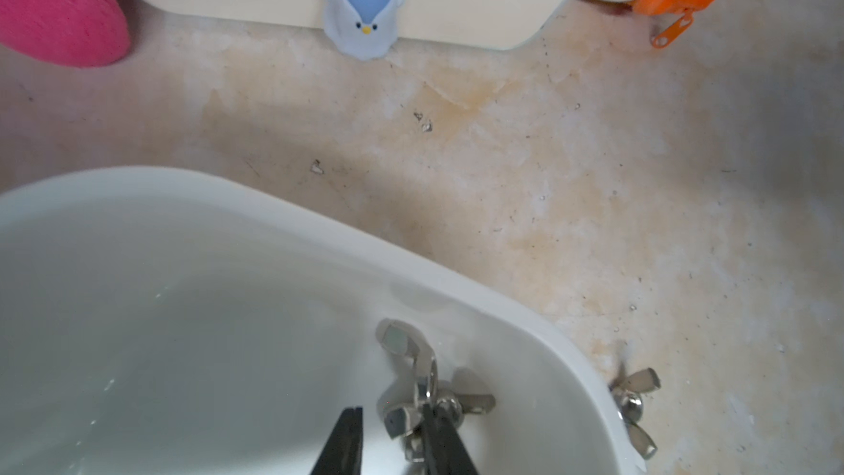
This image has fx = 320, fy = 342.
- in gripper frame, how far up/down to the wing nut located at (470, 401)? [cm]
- Shift 2.2 centimeters down.
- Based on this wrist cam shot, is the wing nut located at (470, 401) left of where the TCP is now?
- No
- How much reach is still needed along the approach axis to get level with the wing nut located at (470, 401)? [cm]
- The wing nut located at (470, 401): 2.4 centimeters.
